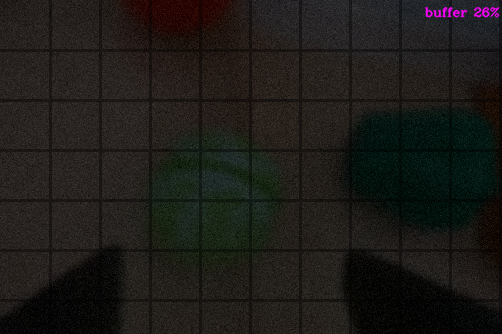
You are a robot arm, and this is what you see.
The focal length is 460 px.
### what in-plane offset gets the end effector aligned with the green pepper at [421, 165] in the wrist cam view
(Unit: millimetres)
75 millimeters to the right, 6 millimeters up.

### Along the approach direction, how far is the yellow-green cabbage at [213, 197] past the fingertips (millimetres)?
About 46 millimeters.

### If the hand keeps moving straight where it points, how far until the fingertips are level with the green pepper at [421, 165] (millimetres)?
About 65 millimeters.

